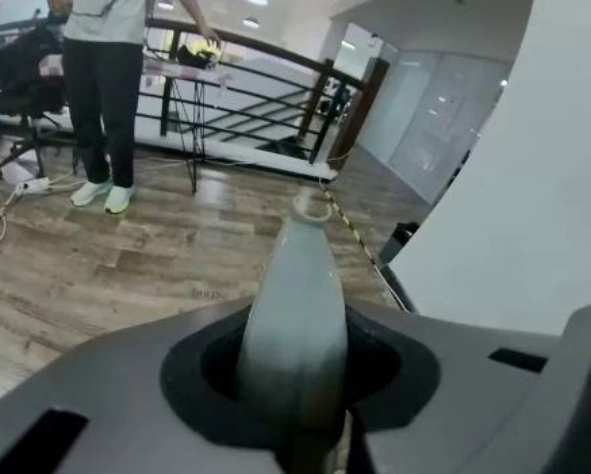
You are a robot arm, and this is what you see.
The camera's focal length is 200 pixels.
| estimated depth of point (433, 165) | 2.6 m |
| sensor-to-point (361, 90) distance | 1.5 m |
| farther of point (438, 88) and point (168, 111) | point (438, 88) |
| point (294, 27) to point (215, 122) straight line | 2.7 m |
